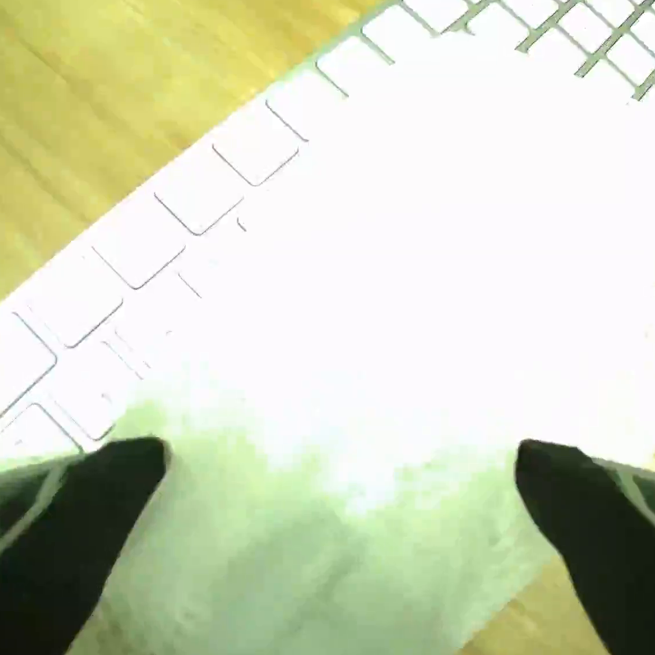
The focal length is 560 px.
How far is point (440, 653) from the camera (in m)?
0.120
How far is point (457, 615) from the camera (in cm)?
12.2
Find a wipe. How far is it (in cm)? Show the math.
Pixel: (489, 263)
Opposite edges: (213, 293), (521, 589)
Size in the image = sqrt((521 - 213)**2 + (589 - 293)**2) = 427 px
Real size ~ 10.0 cm
Distance = focal length * real size / size in the image = 560 * 10.0 / 427 = 13.1 cm
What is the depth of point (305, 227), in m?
0.138
